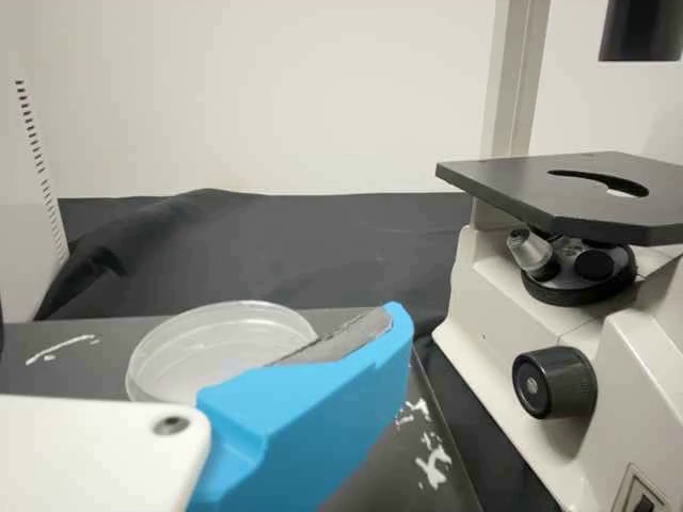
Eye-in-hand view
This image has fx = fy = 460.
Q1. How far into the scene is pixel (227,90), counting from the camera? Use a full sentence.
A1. The camera's distance to pixel (227,90) comes out to 108.3 cm.

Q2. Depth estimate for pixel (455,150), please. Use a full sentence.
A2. The z-distance from the camera to pixel (455,150) is 111.3 cm.

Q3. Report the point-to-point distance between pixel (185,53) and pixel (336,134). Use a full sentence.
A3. The real-world distance between pixel (185,53) and pixel (336,134) is approximately 38.4 cm.

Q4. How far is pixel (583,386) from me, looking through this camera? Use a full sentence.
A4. Pixel (583,386) appears at a camera distance of 29.1 cm.

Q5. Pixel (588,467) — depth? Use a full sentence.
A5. Along the camera's viewing axis, pixel (588,467) is 30.5 cm out.

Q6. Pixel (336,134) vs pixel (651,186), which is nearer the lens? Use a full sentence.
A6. From the camera's viewpoint, the closer of pixel (336,134) and pixel (651,186) is pixel (651,186).

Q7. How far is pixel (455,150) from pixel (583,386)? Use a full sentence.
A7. In the real scene, pixel (455,150) and pixel (583,386) are separated by 89.4 cm, point to point.

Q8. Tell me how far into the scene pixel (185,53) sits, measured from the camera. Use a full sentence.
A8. Pixel (185,53) appears at a camera distance of 105.9 cm.

